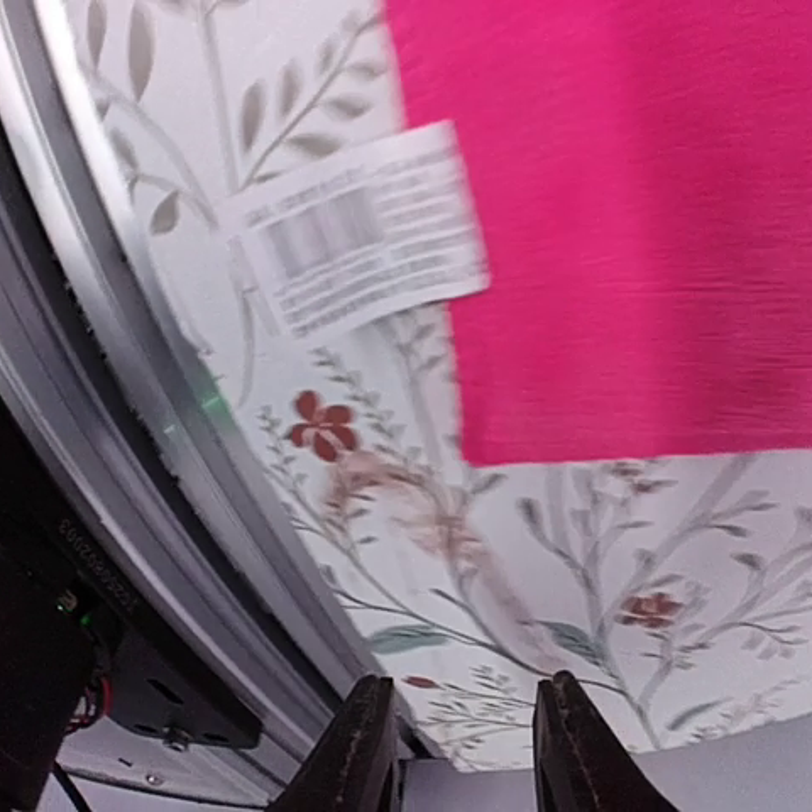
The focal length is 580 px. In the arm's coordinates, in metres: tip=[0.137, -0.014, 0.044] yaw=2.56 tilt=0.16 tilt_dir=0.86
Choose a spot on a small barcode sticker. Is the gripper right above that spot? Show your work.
Small barcode sticker: at (359, 237)
Going straight down, the gripper lands at: (465, 554)
Error right in the image ≈ -0.015 m
Error up in the image ≈ 0.070 m
Image right, in the arm's axes = (cos(yaw), sin(yaw)) = (cos(2.56), sin(2.56)) = (-0.836, 0.549)
Image up, in the arm's axes = (-sin(yaw), cos(yaw)) = (-0.549, -0.836)
Move = error right × image right + error up × image up = -0.015 × (-0.836, 0.549) + 0.070 × (-0.549, -0.836) = (-0.026, -0.067) m
Goal = tip + move = (0.137, -0.014) + (-0.026, -0.067) = (0.111, -0.081) m
Distance to move = √((-0.026)² + (-0.067)²) = 0.072 m
Lined up (within 0.02 m)? 0.072 ≥ 0.02, so no
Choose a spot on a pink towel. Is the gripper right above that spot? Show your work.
Pink towel: at (735, 198)
Going straight down, the gripper lands at: (465, 554)
Error right in the image ≈ 0.041 m
Error up in the image ≈ 0.077 m
Image right, in the arm's axes = (cos(yaw), sin(yaw)) = (cos(2.56), sin(2.56)) = (-0.836, 0.549)
Image up, in the arm's axes = (-sin(yaw), cos(yaw)) = (-0.549, -0.836)
Move = error right × image right + error up × image up = 0.041 × (-0.836, 0.549) + 0.077 × (-0.549, -0.836) = (-0.077, -0.042) m
Goal = tip + move = (0.137, -0.014) + (-0.077, -0.042) = (0.060, -0.056) m
Distance to move = √((-0.077)² + (-0.042)²) = 0.088 m
Lined up (within 0.02 m)? 0.088 ≥ 0.02, so no
